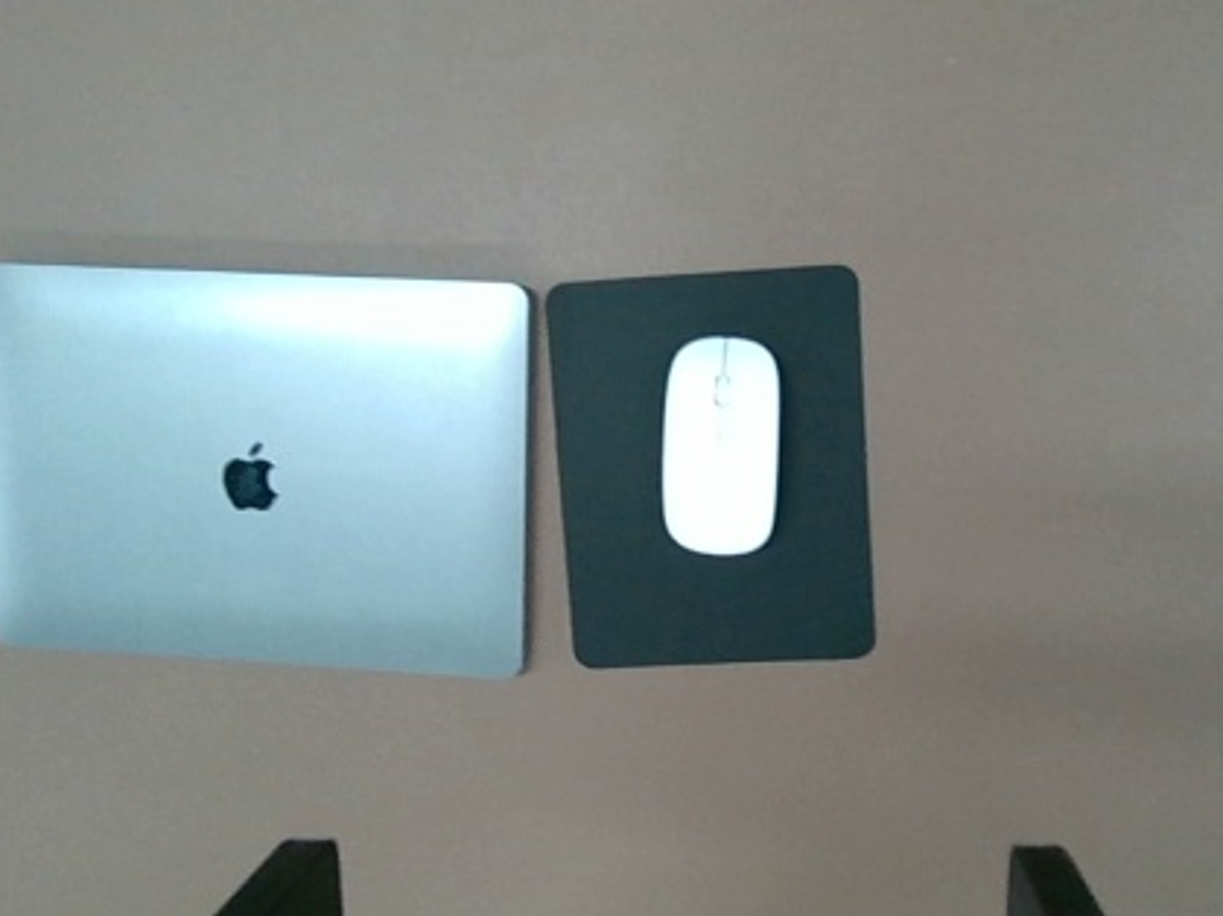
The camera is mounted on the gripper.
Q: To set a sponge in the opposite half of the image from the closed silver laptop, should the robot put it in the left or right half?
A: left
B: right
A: B
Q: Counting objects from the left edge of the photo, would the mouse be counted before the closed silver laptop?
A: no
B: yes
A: A
